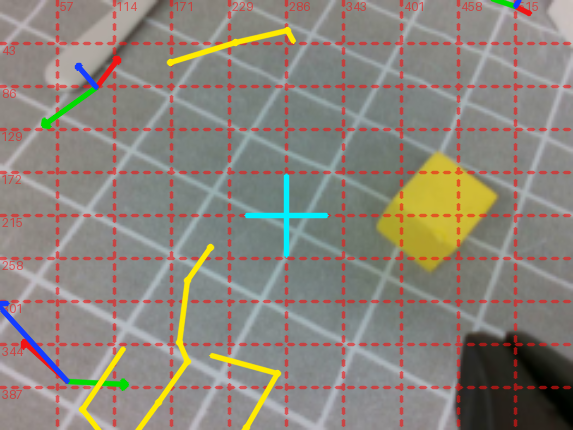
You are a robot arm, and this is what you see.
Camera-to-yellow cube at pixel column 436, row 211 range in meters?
0.242

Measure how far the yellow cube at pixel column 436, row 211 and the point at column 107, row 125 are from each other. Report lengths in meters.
0.174

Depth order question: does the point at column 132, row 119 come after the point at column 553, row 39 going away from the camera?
No.

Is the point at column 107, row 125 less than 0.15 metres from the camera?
No.

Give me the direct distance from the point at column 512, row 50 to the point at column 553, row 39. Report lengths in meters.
0.032

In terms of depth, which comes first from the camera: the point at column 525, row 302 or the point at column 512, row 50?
point at column 525, row 302

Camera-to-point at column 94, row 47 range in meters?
0.297

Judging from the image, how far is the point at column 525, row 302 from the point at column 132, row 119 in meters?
0.222

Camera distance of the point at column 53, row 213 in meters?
0.264

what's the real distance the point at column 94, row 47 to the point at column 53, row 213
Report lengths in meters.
0.098

